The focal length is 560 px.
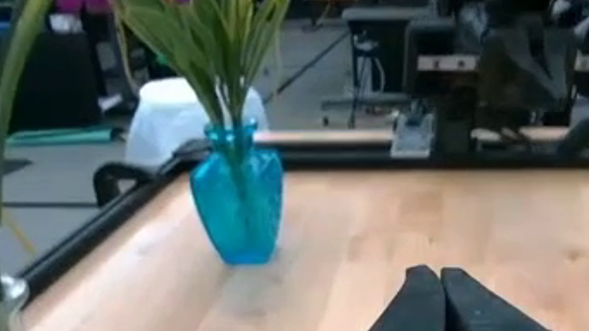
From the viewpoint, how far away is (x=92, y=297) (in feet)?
1.65

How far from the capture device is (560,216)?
0.54 m

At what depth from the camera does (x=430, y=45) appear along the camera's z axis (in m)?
0.43

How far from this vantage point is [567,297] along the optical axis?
1.347ft

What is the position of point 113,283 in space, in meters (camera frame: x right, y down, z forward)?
(-0.158, 0.106, 0.520)

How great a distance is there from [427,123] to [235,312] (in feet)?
1.53

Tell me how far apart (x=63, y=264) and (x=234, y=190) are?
185 millimetres

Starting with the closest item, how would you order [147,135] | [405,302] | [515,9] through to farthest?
1. [405,302]
2. [515,9]
3. [147,135]

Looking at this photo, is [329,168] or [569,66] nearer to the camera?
[569,66]

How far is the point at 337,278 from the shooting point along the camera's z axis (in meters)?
0.48

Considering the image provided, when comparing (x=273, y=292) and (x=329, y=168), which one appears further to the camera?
(x=329, y=168)

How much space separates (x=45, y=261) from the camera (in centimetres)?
54.8

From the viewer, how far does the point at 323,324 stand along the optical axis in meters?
0.42

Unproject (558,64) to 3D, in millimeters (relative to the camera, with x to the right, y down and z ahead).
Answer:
(192, -74, 388)

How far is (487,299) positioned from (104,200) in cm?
69.6

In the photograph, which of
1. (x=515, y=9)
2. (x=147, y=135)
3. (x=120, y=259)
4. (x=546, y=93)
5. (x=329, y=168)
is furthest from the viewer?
(x=147, y=135)

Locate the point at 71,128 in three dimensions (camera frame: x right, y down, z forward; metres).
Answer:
(-1.532, -0.249, 4.253)

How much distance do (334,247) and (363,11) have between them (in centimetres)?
87.8

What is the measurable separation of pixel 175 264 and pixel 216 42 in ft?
0.71

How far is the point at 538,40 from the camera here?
1.349ft

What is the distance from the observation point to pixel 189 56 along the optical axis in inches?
17.65

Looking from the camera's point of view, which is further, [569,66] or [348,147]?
[348,147]

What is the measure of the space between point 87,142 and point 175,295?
3.78m
